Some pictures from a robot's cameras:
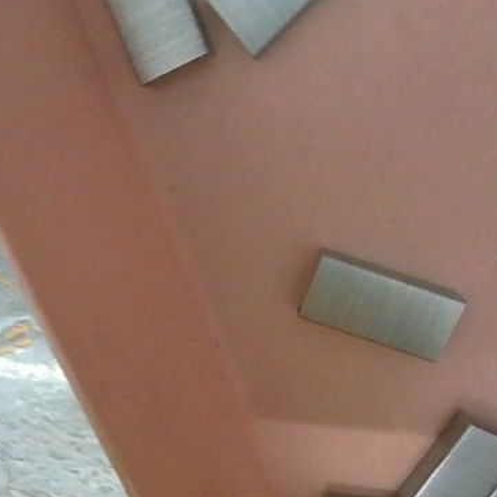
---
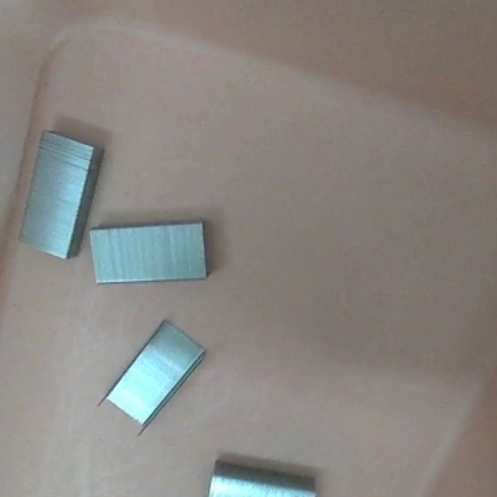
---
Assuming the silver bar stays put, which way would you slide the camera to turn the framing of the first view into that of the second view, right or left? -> Right
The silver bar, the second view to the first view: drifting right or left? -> Right
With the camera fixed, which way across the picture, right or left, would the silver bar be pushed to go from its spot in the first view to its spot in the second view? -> Left
